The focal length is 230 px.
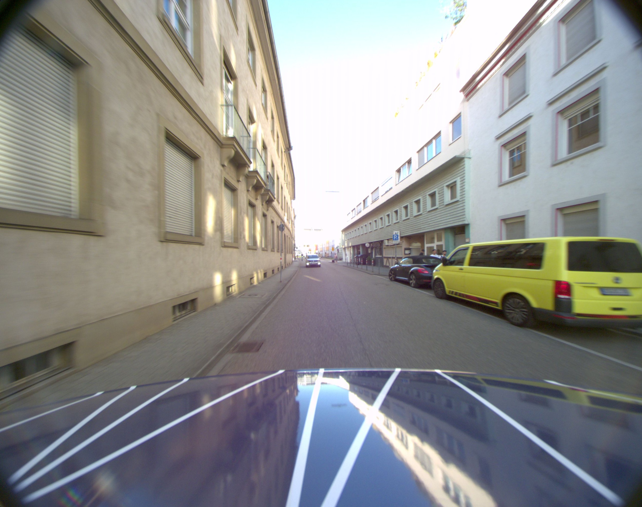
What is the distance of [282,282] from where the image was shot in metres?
13.1

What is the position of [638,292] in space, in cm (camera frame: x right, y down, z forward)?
(544, 63, 387)

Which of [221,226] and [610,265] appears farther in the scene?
[221,226]

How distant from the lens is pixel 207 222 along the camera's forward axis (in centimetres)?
618

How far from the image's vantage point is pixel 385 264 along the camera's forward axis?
23.6m

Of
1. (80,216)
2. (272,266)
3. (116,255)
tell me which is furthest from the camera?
(272,266)

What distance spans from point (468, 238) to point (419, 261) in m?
3.37

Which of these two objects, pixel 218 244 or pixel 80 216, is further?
pixel 218 244

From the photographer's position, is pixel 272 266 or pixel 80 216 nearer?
pixel 80 216

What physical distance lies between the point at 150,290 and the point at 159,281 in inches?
10.3

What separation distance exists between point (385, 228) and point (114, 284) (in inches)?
860

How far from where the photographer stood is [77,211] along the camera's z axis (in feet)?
9.41

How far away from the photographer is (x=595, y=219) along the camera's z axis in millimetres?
6402

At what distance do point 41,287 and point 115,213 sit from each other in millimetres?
1350

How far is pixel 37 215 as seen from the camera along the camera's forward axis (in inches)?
102

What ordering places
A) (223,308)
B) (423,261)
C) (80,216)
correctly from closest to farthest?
(80,216) < (223,308) < (423,261)

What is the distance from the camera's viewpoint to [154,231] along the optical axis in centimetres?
416

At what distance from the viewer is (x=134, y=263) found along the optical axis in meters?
3.72

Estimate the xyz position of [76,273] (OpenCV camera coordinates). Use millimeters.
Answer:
(-3091, 223, 2832)

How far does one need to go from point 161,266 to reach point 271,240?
11164mm

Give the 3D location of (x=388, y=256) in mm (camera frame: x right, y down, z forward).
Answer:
(6725, 47, 22715)

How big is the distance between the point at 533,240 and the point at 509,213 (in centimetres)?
149

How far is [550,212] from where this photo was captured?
744 centimetres
